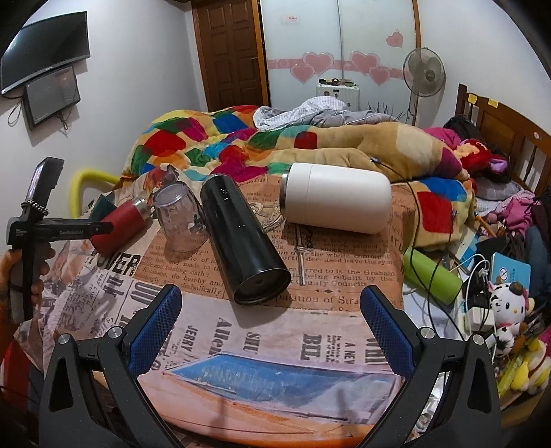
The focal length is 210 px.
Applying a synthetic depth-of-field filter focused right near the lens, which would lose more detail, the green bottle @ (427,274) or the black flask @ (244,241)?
the green bottle
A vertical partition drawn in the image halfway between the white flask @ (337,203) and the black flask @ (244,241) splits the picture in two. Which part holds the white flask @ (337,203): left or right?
right
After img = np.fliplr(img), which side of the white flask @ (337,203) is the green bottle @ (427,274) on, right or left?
left
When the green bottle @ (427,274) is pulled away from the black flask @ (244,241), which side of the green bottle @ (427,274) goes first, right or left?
right
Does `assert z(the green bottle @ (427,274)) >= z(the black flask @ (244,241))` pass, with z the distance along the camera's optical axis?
yes
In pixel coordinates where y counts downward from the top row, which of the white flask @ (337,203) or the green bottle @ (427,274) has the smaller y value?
the white flask
